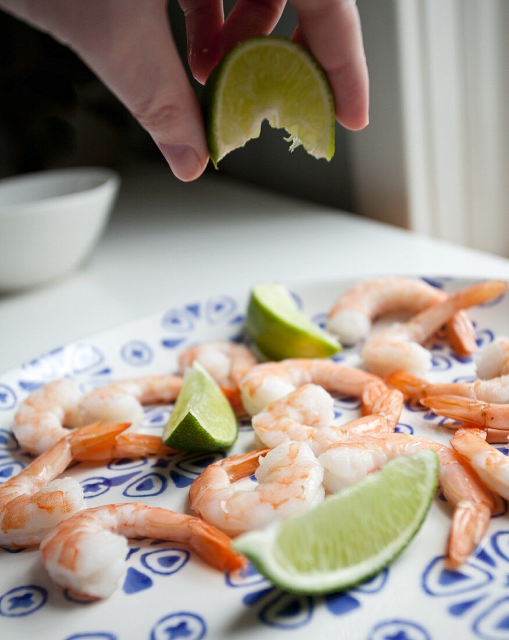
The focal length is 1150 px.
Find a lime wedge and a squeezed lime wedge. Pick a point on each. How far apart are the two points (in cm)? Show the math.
Lime wedge: at (347, 530), depth ≈ 30.8 cm
Squeezed lime wedge: at (268, 97), depth ≈ 37.3 cm
Gap in the image plane ≈ 13.0 cm
Depth gap = 37.3 − 30.8 = 6.5 cm
Distance = √(gap in the image plane² + depth gap²) = √(13.0² + 6.5²) = 14.5 cm
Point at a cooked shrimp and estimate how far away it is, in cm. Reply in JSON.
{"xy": [107, 548], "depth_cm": 32.0}
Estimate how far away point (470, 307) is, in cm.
45.0
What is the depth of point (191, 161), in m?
0.362
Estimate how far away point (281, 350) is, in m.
0.442
